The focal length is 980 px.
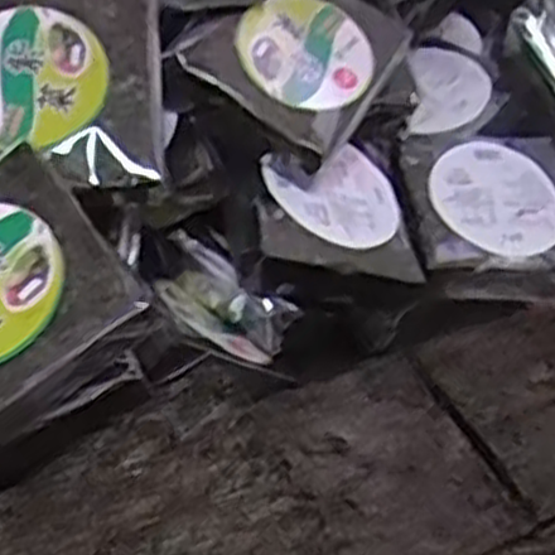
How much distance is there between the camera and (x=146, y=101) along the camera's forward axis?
87.4cm

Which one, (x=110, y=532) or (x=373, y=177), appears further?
(x=373, y=177)

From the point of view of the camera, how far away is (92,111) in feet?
2.866

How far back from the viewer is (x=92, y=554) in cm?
68.9

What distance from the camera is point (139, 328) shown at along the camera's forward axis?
744mm

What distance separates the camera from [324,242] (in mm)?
972

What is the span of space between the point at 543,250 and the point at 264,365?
13.56 inches

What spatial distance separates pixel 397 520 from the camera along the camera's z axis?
2.503 ft

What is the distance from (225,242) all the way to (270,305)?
8.8cm

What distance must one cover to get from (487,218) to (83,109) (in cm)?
46.8

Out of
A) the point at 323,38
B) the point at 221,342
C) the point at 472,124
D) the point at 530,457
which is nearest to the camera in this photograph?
the point at 530,457

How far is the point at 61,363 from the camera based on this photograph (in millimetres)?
711

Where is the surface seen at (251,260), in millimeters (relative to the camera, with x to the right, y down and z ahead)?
(-26, -16, 963)

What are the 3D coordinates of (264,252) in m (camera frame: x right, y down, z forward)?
(-0.013, -0.023, 0.952)

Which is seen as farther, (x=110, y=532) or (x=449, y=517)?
(x=449, y=517)

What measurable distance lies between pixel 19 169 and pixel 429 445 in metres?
0.412

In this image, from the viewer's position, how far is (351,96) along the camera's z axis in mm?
1026

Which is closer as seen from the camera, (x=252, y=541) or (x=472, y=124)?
(x=252, y=541)

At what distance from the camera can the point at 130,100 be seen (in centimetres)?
87.6

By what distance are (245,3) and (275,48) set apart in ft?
0.183

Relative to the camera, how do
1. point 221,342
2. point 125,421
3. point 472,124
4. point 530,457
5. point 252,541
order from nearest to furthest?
point 252,541, point 125,421, point 530,457, point 221,342, point 472,124

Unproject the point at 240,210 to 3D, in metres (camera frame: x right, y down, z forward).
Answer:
(-0.039, -0.069, 1.018)

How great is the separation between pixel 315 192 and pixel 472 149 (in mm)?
239
